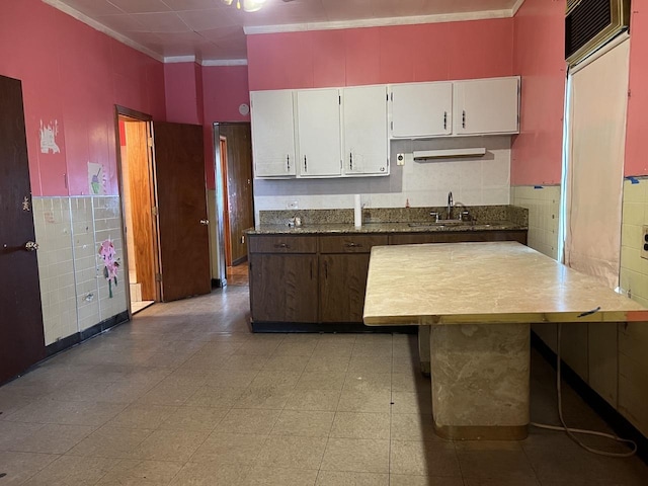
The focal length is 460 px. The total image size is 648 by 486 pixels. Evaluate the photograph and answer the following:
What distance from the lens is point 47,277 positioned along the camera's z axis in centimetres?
357

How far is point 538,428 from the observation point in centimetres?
236

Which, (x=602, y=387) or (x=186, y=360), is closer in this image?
(x=602, y=387)

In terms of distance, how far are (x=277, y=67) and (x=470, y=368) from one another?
341 cm

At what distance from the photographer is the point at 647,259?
6.67 feet

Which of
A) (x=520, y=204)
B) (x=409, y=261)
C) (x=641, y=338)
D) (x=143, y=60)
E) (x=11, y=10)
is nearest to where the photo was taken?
(x=641, y=338)

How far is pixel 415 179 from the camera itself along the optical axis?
14.6 ft

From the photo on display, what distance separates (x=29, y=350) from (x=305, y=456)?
2352mm

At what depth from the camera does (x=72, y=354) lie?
3686 millimetres

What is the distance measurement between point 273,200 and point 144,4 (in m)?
2.02

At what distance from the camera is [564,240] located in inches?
119

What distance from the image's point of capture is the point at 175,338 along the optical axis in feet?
13.2

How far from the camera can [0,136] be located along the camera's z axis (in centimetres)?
306

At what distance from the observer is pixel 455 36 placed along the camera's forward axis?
4.23 meters

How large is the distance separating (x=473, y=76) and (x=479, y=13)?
55 centimetres

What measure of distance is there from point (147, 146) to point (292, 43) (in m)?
2.02

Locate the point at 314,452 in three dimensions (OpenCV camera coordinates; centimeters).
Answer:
(-5, 101, 222)

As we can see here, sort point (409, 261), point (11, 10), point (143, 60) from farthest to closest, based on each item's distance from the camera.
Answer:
point (143, 60), point (11, 10), point (409, 261)

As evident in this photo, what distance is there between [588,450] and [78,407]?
2784 millimetres

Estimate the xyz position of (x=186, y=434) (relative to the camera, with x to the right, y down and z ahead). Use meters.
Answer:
(-0.72, 1.01, 2.41)

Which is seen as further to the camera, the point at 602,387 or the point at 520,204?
the point at 520,204

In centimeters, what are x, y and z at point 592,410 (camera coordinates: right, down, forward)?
(147, 92, 252)

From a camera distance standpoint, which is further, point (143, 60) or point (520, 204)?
point (143, 60)
